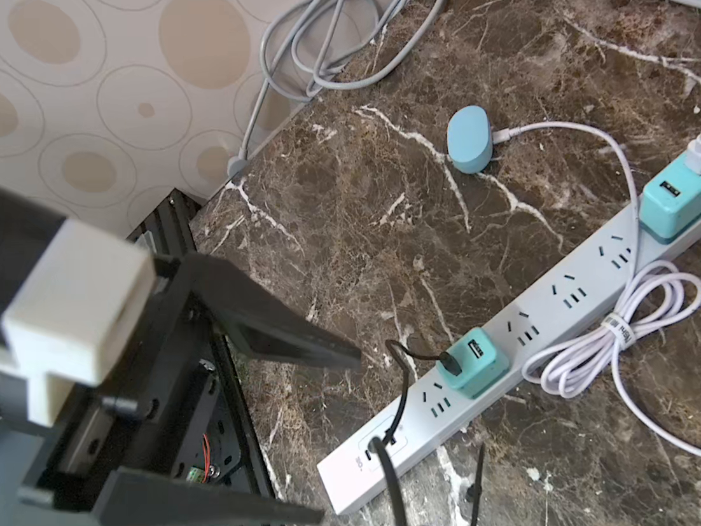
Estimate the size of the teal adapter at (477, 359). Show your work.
Actual size ≈ 3.9 cm
Endpoints: (448, 384), (496, 345)
Size in pixels = √((496 − 448)² + (384 − 345)²) = 62 px
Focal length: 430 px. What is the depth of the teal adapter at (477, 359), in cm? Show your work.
Distance = focal length × actual size / size in pixels = 430 × 3.9 / 62 = 27.0 cm
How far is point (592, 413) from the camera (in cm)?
31.2
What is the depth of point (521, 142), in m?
0.404
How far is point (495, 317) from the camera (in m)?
0.333
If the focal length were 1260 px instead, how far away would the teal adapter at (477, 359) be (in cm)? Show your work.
Distance = focal length × actual size / size in pixels = 1260 × 3.9 / 62 = 79.3 cm
